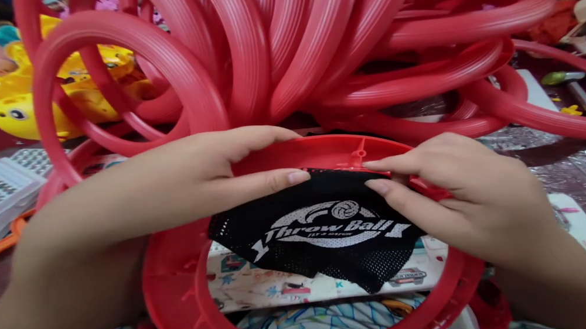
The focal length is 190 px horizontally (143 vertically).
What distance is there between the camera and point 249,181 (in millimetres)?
117

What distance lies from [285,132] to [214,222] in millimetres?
100

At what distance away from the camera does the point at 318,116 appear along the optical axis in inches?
12.40

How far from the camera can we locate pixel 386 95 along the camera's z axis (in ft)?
0.678

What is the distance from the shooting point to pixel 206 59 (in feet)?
0.710

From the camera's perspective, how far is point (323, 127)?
1.032ft

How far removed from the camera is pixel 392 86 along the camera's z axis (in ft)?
0.669

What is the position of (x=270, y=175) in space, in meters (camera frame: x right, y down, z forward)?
(-0.014, 0.010, 0.126)

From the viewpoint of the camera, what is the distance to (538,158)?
22.2cm

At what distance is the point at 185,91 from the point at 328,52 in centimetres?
14.6

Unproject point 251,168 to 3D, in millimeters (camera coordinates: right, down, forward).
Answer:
(-30, 5, 149)

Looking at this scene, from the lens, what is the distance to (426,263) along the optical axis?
0.182 metres

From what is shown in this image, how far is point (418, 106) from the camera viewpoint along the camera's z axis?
30.5 cm

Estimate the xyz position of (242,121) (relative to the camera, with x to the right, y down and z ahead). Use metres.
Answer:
(-0.054, -0.063, 0.232)
